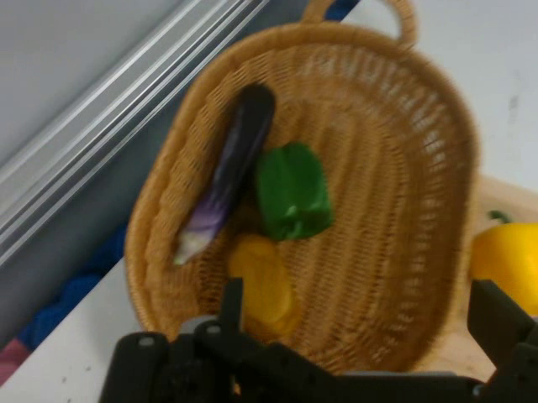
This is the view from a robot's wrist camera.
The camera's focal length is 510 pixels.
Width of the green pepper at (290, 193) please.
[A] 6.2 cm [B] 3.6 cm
A
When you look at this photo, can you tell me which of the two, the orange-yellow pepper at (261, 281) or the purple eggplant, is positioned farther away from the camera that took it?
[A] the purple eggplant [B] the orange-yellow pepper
A
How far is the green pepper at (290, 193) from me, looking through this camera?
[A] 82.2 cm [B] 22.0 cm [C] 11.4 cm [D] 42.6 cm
D
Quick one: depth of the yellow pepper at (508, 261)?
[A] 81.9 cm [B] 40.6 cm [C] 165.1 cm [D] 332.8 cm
B
